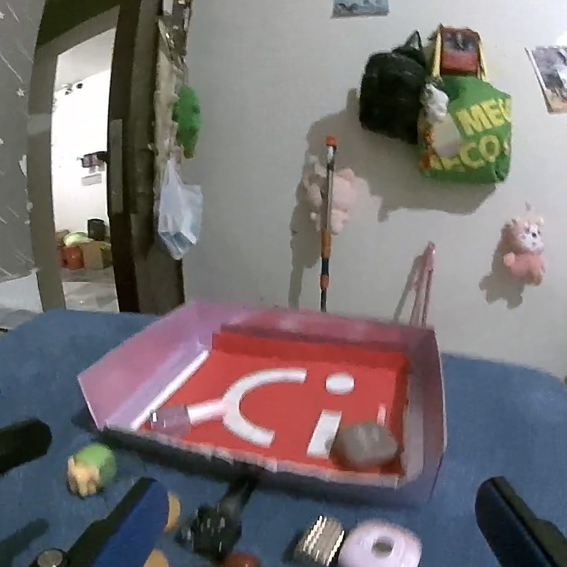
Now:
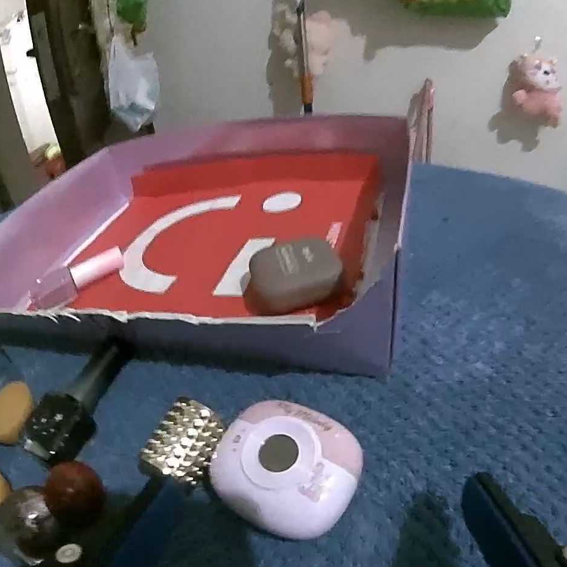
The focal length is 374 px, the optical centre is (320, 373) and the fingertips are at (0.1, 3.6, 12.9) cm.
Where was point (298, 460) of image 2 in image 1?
[392, 551]
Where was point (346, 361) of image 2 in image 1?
[402, 502]
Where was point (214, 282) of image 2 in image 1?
[305, 443]
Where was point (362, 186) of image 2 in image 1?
[396, 376]
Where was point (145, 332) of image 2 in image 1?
[281, 476]
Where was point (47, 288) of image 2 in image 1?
[166, 421]
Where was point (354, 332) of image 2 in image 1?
[410, 490]
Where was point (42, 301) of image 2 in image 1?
[165, 431]
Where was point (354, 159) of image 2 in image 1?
[393, 355]
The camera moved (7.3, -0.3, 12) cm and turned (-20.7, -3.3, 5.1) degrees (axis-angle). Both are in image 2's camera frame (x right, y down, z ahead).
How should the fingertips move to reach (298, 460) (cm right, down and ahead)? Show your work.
Same point in image 1: (392, 551)
Lens distortion: too large to triangulate
Depth by eye ≈ 11.8 cm
Right of the camera = (x - centre x) × depth / focal length = (298 - 320) × 11.8 / 374 = -0.7 cm
Down from the camera = (y - centre y) × depth / focal length = (460 - 373) × 11.8 / 374 = 2.7 cm
Offset = (right, down, depth) - fingertips = (-0.7, 2.7, 11.8) - (0.1, 3.6, 12.9) = (-0.8, -0.9, -1.1) cm
Between the fingers? maybe
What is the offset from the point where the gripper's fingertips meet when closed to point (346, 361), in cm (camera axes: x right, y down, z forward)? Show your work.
Same point in image 1: (402, 502)
Lens distortion: too large to triangulate
Depth by eye ≈ 15.9 cm
Right of the camera = (x - centre x) × depth / focal length = (346 - 320) × 15.9 / 374 = 1.1 cm
Down from the camera = (y - centre y) × depth / focal length = (361 - 373) × 15.9 / 374 = -0.5 cm
Offset = (right, down, depth) - fingertips = (1.1, -0.5, 15.9) - (0.1, 3.6, 12.9) = (1.0, -4.1, 3.0) cm
Between the fingers? no
